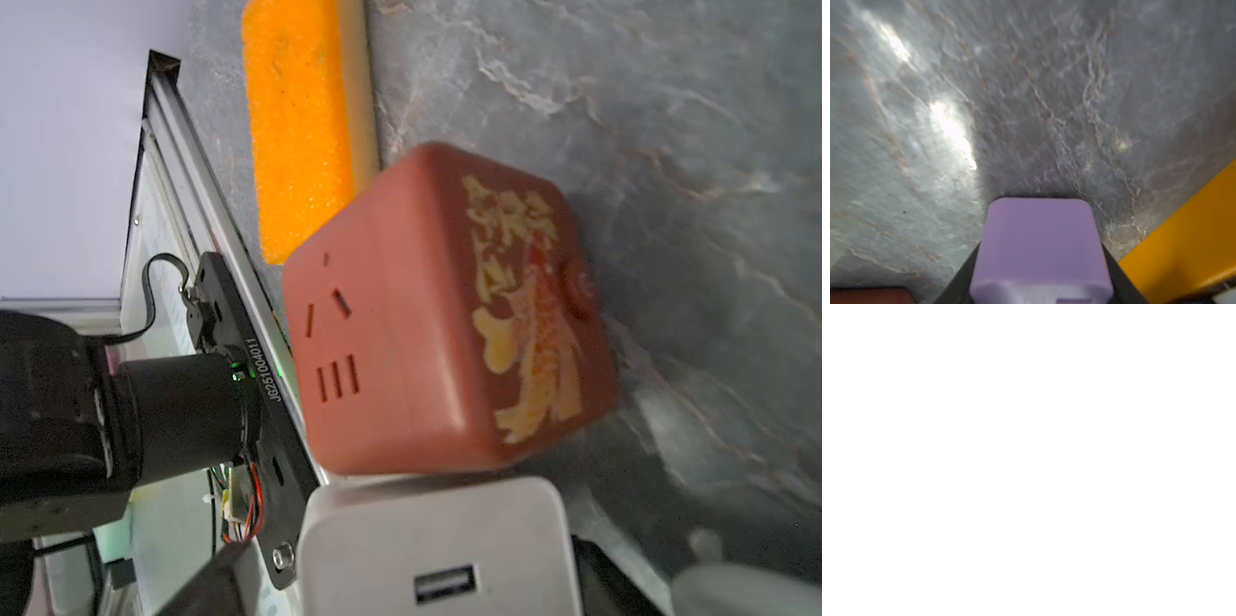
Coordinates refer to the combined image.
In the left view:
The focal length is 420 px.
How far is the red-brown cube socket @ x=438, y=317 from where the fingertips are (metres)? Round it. Something like 0.06m.
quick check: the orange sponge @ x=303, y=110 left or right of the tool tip Left.
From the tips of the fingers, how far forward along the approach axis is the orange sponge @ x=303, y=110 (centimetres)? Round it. 12cm forward.
